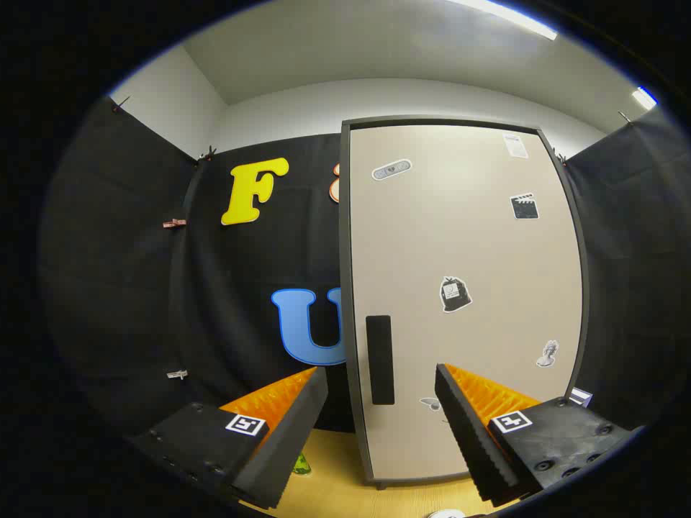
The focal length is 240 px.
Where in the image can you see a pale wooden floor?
[340,482]

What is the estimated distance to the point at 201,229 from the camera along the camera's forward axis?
850 mm

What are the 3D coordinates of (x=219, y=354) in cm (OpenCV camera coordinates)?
(-48.0, 38.8, 71.7)

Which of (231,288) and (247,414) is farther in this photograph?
(231,288)

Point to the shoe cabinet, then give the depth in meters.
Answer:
[462, 302], 0.275 meters

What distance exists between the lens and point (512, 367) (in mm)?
237

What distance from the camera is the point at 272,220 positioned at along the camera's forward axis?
844mm

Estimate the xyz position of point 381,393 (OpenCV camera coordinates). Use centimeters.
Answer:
(4.3, 21.6, 27.6)

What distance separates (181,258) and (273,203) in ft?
1.527

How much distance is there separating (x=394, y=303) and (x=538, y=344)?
0.759 ft

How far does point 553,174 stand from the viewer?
25.9cm

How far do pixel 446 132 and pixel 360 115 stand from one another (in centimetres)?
87.0

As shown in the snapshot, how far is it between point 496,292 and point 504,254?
6.2 centimetres

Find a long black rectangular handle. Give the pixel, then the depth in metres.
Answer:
(380, 359), 0.287 metres

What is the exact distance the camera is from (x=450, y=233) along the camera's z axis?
295mm

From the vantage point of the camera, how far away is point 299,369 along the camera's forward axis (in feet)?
2.271

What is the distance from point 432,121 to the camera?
1.116ft

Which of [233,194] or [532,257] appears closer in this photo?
[532,257]

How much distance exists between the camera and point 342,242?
32.9 cm

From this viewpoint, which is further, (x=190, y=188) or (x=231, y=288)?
(x=190, y=188)
